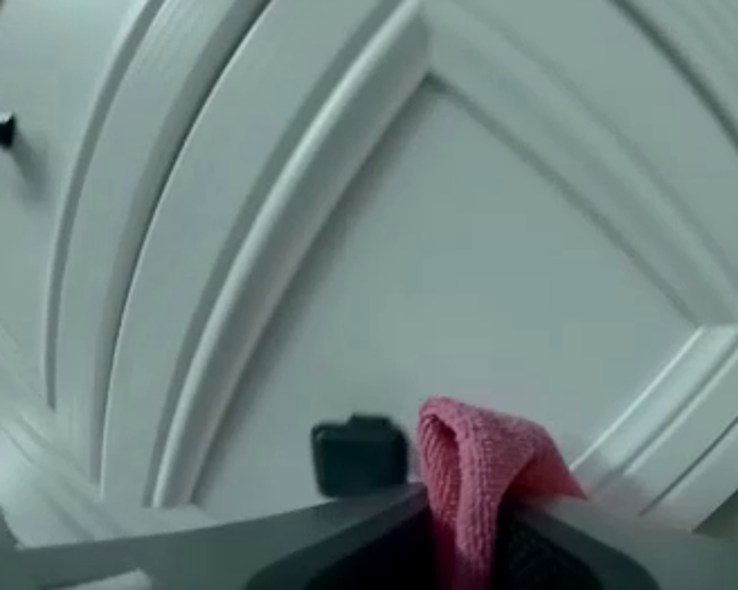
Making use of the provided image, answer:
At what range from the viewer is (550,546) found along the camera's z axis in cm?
5.7

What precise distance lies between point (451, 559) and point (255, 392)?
8.6 centimetres

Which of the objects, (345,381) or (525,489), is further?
(345,381)

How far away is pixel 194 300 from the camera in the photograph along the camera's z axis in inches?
4.18

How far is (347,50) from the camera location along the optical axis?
0.083 metres

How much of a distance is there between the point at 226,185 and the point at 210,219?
1.1 cm

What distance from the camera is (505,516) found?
7.4cm

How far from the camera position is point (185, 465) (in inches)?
5.22

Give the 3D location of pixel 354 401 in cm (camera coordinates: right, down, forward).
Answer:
(-0.6, 3.7, 11.8)

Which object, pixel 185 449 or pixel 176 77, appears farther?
pixel 185 449

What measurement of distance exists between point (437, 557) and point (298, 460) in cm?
6.5

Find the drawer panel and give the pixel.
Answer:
[475,194]

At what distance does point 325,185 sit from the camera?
97 millimetres

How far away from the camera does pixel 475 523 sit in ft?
0.248

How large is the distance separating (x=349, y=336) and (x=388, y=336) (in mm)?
13

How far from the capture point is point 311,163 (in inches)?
3.67

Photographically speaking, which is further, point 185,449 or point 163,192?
point 185,449

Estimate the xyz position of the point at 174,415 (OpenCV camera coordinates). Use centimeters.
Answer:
(-7.5, 4.3, 12.1)

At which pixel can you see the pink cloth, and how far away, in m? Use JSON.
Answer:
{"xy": [475, 512], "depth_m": 0.076}
